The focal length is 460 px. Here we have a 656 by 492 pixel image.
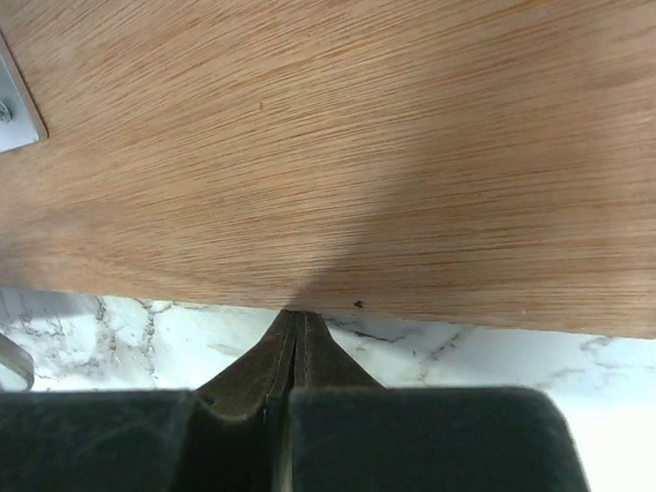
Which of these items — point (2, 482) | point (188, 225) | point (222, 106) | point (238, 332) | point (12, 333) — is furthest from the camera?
point (12, 333)

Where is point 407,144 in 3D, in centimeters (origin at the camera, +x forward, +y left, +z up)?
(10.5, -1.8, 2.3)

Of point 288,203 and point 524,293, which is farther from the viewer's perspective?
point 288,203

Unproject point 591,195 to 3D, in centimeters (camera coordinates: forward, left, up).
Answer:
(9.1, -5.3, 1.0)

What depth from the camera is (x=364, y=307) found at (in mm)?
132

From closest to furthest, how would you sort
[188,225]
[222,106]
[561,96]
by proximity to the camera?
1. [561,96]
2. [222,106]
3. [188,225]

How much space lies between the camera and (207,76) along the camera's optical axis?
0.123m

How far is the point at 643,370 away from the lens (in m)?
0.106

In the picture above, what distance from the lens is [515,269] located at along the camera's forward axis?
105 mm

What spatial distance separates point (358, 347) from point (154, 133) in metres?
0.093

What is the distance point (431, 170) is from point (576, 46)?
36mm

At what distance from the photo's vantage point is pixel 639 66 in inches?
3.14

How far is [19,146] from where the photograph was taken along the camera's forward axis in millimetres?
173

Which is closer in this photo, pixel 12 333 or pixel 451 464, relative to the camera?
pixel 451 464

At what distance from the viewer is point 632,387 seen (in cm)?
10.9

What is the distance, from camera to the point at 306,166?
120mm

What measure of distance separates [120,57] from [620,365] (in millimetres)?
158

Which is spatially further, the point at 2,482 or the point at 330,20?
the point at 330,20

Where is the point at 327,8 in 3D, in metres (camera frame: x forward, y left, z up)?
(0.101, 0.000, 0.053)

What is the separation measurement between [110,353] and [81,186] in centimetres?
10.2

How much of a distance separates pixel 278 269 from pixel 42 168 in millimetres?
111

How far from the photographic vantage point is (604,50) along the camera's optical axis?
8.1 cm
